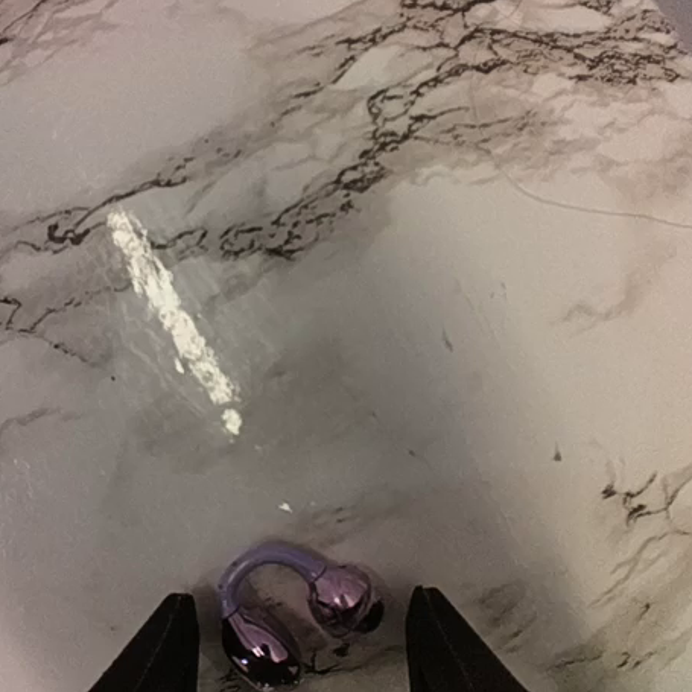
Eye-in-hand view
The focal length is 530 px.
Input: Work out how much the end effector should move sideways and vertically to point at the earbud at (344, 599).
Output: right by 0.7 cm / up by 1.0 cm
